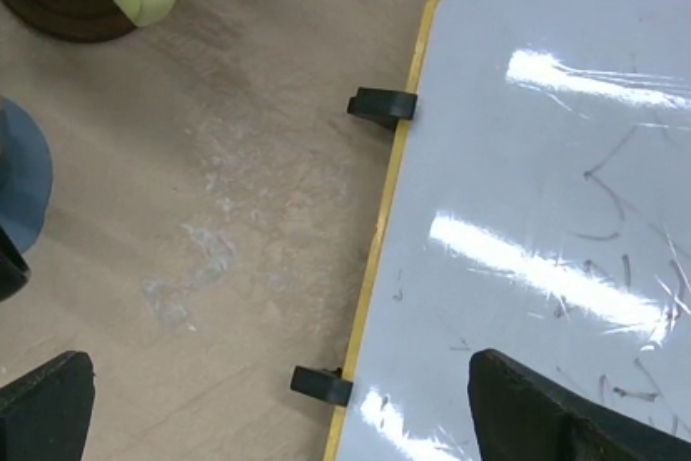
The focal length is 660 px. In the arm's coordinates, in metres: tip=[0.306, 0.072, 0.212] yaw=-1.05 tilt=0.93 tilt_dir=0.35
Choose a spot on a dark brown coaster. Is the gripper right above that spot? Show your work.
Dark brown coaster: pixel (70, 12)
Where the gripper would land: (200, 328)
Gap right in the image: about -0.064 m
Gap up in the image: about 0.157 m
Image right, in the arm's axes = (cos(yaw), sin(yaw)) = (cos(-1.05), sin(-1.05)) = (0.498, -0.867)
Image up, in the arm's axes = (-sin(yaw), cos(yaw)) = (0.867, 0.498)
Move = gap right * image right + gap up * image up = -0.064 * (0.498, -0.867) + 0.157 * (0.867, 0.498) = (0.104, 0.134) m
Target = tip + move = (0.306, 0.072) + (0.104, 0.134) = (0.410, 0.206) m
Distance to move = sqrt(0.104^2 + 0.134^2) = 0.170 m
Lined up (within 0.02 m)? 0.170 >= 0.02, so no
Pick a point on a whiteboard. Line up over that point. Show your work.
Whiteboard: pixel (598, 217)
Where the gripper would land: (200, 328)
Gap right in the image: about 0.176 m
Gap up in the image: about 0.051 m
Image right, in the arm's axes = (cos(yaw), sin(yaw)) = (cos(-1.05), sin(-1.05)) = (0.498, -0.867)
Image up, in the arm's axes = (-sin(yaw), cos(yaw)) = (0.867, 0.498)
Move = gap right * image right + gap up * image up = 0.176 * (0.498, -0.867) + 0.051 * (0.867, 0.498) = (0.132, -0.127) m
Target = tip + move = (0.306, 0.072) + (0.132, -0.127) = (0.438, -0.055) m
Distance to move = sqrt(0.132^2 + (-0.127)^2) = 0.183 m
Lined up to begin with (within 0.02 m)? 0.183 >= 0.02, so no
